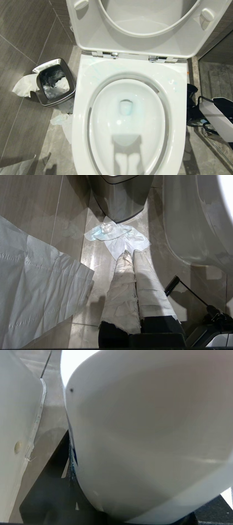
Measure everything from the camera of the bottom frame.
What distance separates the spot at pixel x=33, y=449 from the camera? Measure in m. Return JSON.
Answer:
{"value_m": 0.249}
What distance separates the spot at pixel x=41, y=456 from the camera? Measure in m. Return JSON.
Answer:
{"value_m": 0.248}
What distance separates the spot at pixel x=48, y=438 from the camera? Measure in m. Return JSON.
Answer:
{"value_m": 0.255}
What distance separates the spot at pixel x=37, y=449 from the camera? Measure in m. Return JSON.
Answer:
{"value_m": 0.250}
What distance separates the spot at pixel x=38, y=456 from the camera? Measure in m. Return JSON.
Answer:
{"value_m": 0.247}
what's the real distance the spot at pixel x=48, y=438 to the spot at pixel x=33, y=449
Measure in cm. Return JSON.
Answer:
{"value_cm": 2.8}
